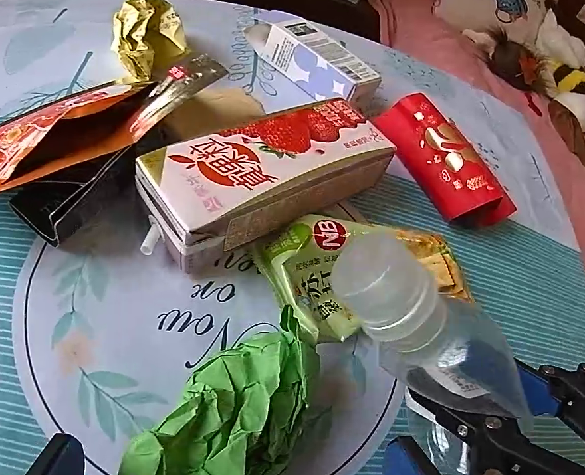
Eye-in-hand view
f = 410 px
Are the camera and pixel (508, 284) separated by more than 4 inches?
Yes.
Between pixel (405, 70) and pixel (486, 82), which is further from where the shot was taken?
pixel (486, 82)
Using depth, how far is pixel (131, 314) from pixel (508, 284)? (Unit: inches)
9.7
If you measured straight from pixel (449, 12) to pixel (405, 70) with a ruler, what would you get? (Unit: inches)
30.3
